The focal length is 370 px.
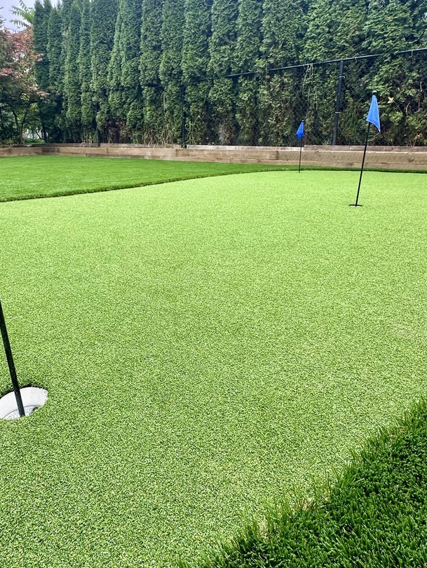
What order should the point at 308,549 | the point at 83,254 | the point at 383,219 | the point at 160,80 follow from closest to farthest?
the point at 308,549
the point at 83,254
the point at 383,219
the point at 160,80

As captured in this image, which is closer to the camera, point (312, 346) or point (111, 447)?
point (111, 447)

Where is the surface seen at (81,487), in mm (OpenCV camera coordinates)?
(-400, 606, 1122)

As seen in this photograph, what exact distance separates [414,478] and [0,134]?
71.8 feet

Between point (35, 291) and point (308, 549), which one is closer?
point (308, 549)

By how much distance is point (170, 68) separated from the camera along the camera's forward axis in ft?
45.2

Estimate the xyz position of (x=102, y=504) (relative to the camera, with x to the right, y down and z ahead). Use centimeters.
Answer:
(-32, 62, 107)

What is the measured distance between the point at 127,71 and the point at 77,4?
546 cm

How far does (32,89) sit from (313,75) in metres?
14.3

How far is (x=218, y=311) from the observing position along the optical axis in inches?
86.8

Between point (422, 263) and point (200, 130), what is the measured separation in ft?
40.8

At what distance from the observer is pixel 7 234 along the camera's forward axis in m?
3.71

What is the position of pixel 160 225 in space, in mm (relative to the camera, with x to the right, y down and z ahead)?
(-614, -665, 4112)

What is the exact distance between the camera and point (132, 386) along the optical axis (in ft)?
5.11

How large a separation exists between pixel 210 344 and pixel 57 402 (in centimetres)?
75

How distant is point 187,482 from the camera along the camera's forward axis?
1159 mm

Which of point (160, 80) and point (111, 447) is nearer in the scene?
point (111, 447)

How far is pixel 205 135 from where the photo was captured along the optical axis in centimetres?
1386

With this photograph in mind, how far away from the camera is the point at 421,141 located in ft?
32.8

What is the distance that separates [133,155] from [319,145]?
27.8ft

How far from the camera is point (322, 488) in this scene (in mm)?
1149

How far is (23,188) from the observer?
266 inches

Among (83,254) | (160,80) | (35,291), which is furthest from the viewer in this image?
(160,80)
